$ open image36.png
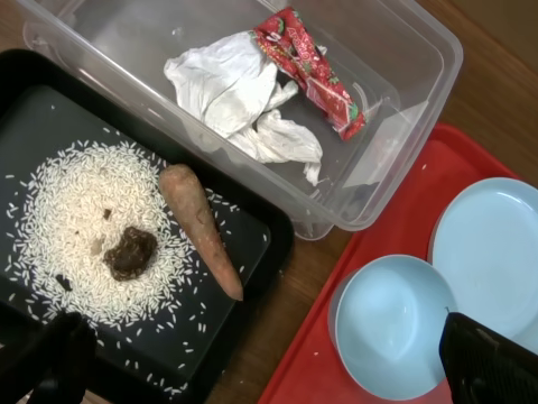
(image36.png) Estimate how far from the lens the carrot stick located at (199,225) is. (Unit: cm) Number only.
29.6
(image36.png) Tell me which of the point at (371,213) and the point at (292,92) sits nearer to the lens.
point at (371,213)
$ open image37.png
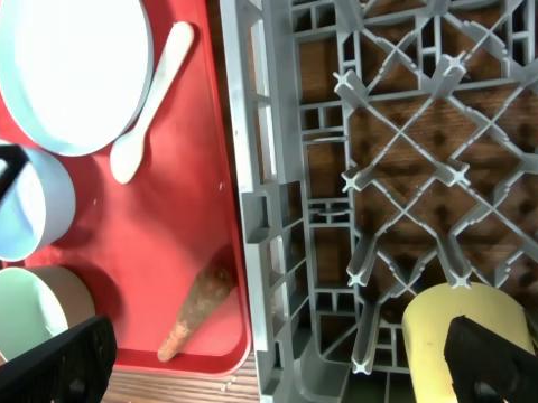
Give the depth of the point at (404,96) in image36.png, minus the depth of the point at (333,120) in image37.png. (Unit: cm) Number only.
8.8
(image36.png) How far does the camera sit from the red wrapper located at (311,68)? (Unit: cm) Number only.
33.9
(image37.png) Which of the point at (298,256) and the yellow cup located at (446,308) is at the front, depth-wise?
yellow cup located at (446,308)
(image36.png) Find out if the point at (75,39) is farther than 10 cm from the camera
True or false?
True.
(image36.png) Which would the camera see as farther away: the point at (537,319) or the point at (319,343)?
point at (537,319)
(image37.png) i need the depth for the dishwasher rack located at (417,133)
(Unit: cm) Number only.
25.7
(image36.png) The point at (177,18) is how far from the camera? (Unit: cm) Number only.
34.3
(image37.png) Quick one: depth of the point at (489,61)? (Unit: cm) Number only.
23.1
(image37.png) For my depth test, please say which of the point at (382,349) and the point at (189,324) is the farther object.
point at (189,324)
